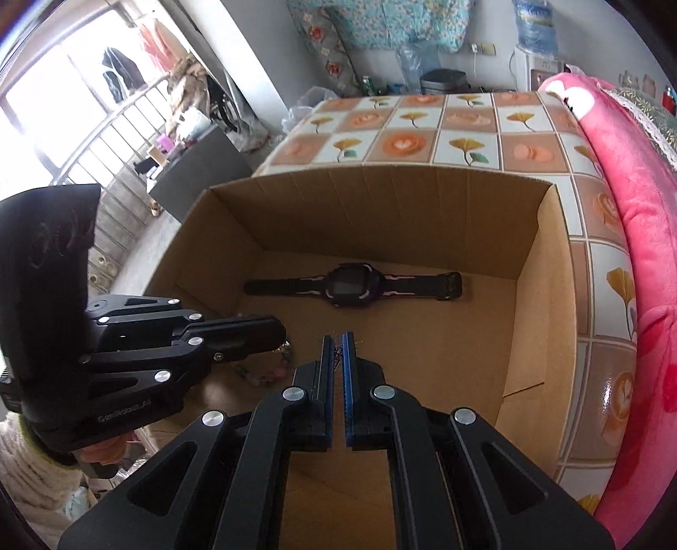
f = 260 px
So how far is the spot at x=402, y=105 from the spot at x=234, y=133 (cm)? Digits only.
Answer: 164.2
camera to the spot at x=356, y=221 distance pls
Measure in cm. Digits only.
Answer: 21.0
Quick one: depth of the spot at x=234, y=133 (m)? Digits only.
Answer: 1.596
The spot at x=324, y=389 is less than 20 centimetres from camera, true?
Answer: yes
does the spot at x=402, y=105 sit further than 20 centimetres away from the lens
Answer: yes
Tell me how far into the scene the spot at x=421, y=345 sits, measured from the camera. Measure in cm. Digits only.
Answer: 19.6
